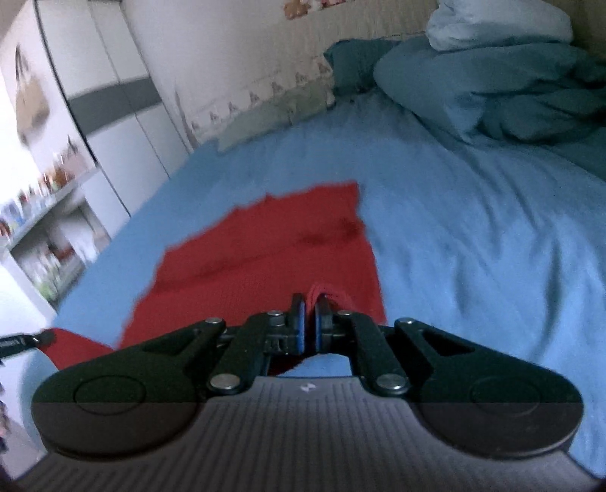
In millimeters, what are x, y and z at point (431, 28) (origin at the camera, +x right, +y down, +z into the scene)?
(344, -588, 557)

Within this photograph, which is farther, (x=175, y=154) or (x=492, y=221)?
(x=175, y=154)

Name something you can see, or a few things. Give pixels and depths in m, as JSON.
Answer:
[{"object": "dark teal duvet", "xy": [492, 83], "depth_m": 0.385}]

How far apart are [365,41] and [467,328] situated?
155.2 centimetres

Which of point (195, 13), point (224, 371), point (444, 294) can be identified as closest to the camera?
point (224, 371)

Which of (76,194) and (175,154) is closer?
(76,194)

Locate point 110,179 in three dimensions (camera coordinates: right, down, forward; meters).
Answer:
(-0.982, -0.296, 1.116)

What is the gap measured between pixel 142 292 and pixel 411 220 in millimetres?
553

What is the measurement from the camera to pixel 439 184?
43.4 centimetres

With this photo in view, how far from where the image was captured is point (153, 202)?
1.103 metres

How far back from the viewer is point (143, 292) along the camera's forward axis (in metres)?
0.530

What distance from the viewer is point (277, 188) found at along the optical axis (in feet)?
2.273

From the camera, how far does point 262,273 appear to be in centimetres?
42.7

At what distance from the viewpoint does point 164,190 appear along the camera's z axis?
46.26 inches

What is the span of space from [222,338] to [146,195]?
157.0 cm

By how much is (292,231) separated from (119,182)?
3.909ft

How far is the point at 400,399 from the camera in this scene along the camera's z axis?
0.166ft

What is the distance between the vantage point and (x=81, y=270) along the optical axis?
112.0 centimetres
